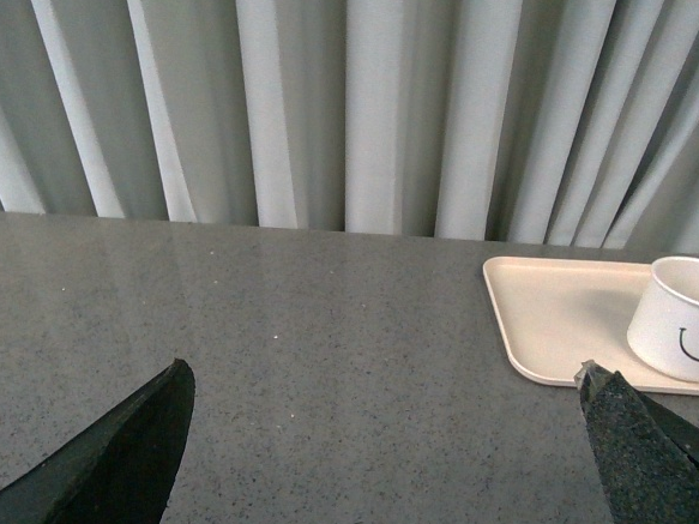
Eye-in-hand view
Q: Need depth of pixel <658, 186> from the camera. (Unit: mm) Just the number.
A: 609
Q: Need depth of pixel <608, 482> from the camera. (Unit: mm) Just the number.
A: 90
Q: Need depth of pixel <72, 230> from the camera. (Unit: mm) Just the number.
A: 711
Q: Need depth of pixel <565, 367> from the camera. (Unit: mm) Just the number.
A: 457
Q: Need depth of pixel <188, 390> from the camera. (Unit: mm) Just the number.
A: 96
